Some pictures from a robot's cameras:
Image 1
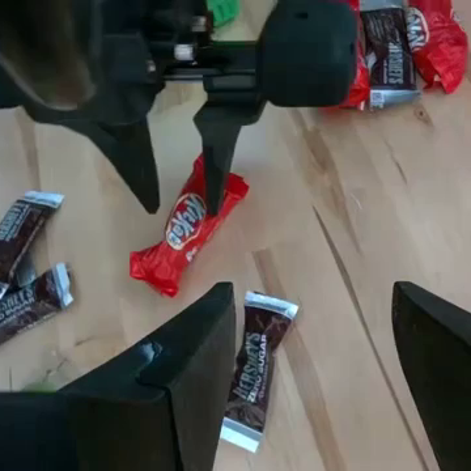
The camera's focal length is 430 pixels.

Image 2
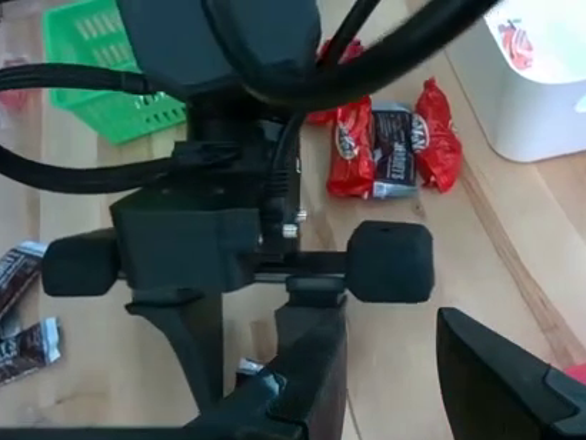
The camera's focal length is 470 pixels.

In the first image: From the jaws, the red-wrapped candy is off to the left as seen in the photo.
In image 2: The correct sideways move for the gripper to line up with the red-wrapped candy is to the right.
